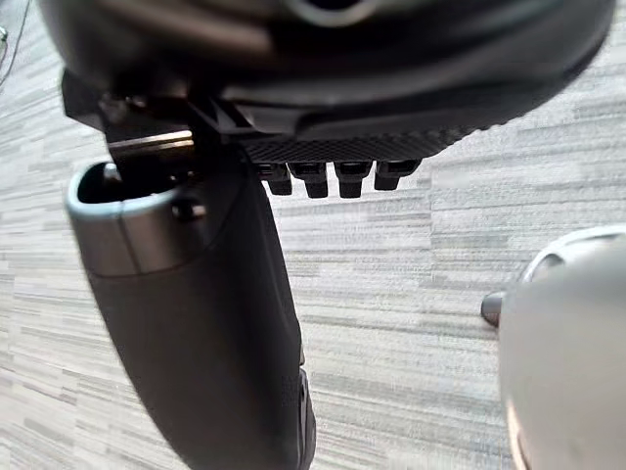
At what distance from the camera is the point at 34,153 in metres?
1.14

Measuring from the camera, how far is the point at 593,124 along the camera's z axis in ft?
1.66

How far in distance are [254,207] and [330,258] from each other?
1.949 feet

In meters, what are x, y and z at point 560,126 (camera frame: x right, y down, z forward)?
(0.432, -0.202, 0.523)

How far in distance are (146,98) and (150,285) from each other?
30 millimetres

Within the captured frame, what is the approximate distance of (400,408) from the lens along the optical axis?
0.56 meters

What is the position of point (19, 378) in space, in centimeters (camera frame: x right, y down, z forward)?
(-104.4, 48.1, 99.1)

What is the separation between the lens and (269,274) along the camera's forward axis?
0.06 meters

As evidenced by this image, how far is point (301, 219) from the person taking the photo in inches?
27.13

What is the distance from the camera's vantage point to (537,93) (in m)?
0.05

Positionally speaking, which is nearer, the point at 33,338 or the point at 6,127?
the point at 33,338

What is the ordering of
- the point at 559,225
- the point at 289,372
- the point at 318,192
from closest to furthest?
1. the point at 289,372
2. the point at 318,192
3. the point at 559,225

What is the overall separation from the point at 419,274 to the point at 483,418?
0.27 m

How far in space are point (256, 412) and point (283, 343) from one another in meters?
0.01

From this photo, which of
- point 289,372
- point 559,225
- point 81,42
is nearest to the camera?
point 81,42

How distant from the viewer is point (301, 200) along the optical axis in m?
0.70

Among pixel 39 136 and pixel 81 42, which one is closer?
pixel 81 42

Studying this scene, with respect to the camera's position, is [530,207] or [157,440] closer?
[530,207]

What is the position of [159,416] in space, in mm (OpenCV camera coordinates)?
(-30, 34, 56)

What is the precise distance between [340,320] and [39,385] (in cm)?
106.7

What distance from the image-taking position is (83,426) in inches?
34.00

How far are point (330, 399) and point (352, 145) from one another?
64.7 centimetres

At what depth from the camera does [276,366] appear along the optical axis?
0.206 ft
